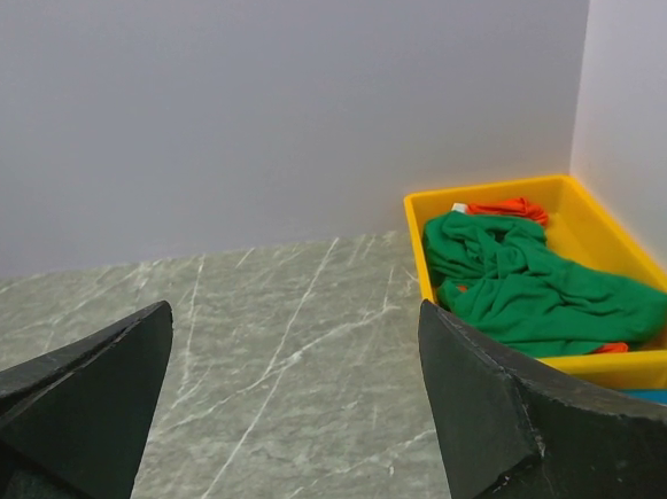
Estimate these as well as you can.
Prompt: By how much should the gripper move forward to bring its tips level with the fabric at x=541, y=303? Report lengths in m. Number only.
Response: 0.193

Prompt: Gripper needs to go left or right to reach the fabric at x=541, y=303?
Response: right

